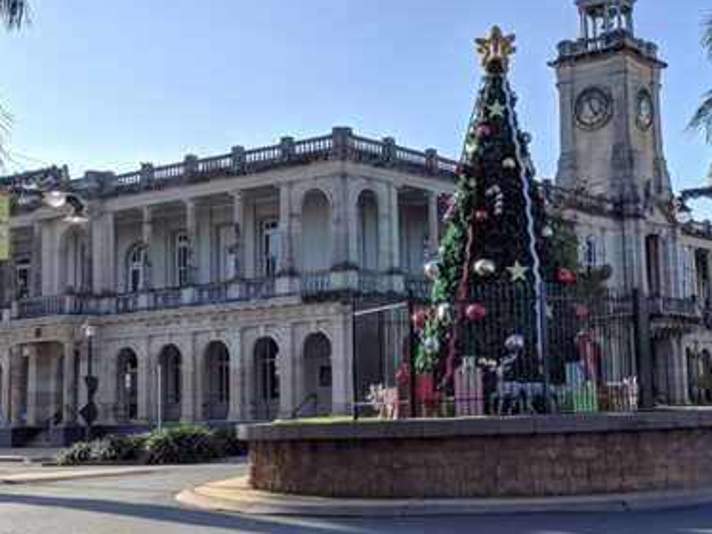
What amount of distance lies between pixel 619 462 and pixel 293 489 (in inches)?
168

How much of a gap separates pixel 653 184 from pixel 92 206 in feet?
87.7

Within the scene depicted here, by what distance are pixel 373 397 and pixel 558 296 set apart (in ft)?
10.4

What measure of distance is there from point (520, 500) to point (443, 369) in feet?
13.1

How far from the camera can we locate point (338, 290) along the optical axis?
43.8 metres

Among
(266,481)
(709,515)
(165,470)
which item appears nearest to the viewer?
(709,515)

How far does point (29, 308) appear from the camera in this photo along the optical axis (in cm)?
5301

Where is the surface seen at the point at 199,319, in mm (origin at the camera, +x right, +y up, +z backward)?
(-6188, -2091, -48119)

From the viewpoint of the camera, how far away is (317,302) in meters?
44.6

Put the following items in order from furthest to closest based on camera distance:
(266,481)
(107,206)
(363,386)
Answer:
1. (107,206)
2. (363,386)
3. (266,481)

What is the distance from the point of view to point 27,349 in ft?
174

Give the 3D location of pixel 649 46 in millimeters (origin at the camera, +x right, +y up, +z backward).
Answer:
(14559, 10939, -56820)

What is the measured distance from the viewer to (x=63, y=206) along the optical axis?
24073 millimetres

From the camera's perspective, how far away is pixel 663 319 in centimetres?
5729

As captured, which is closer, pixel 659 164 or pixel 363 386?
pixel 363 386

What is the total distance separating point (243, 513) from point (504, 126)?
7.43 meters

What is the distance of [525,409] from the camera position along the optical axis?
16.9 meters

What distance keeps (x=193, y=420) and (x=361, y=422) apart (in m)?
31.7

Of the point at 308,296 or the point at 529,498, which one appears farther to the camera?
the point at 308,296

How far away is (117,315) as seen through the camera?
50.9 m

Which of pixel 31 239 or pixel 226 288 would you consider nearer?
pixel 226 288

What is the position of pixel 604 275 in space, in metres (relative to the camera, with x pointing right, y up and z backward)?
(9.18, -0.32, -42.73)

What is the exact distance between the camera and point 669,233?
5964 centimetres
